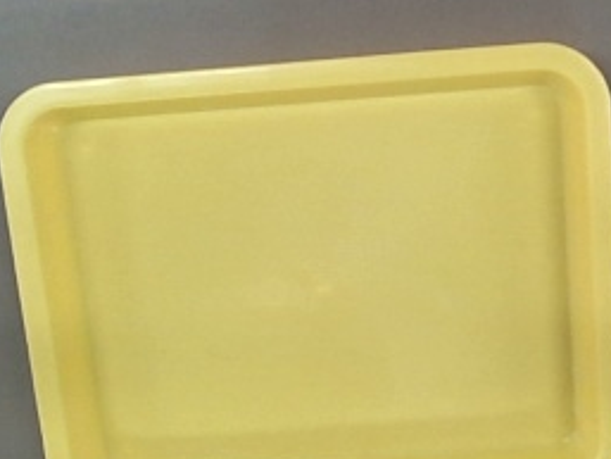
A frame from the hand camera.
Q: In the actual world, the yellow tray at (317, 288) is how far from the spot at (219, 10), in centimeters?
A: Around 16.8 cm, point to point.
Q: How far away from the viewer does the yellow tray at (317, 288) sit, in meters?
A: 0.543 m or so.
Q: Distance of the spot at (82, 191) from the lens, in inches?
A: Roughly 21.6 in from the viewpoint.
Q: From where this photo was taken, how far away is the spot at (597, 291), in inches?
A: I'd say 19.7 in.
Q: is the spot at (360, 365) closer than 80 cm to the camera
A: yes
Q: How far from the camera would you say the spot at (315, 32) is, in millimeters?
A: It's about 512 mm away.
